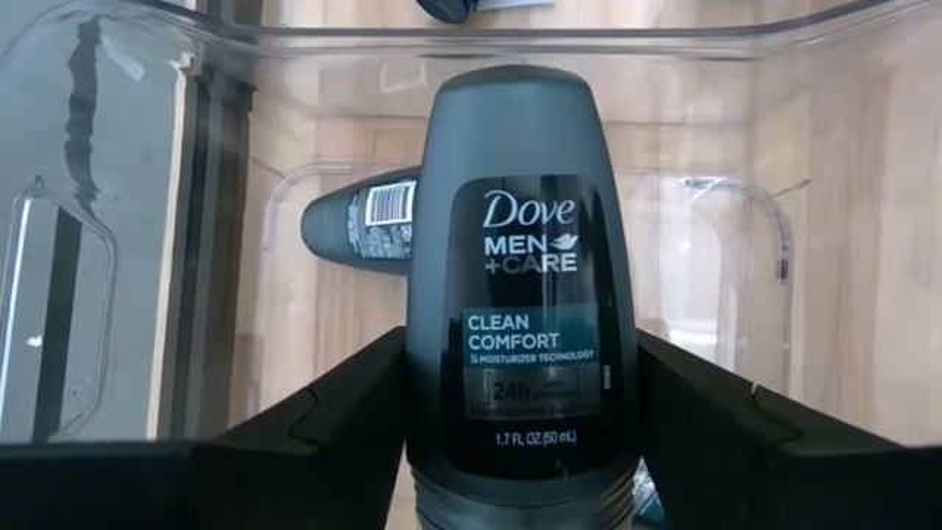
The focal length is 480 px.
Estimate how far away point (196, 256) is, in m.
0.205
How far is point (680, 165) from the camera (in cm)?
19.8
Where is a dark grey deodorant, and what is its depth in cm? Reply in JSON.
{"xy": [529, 296], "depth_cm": 8.0}
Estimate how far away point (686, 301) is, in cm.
19.4
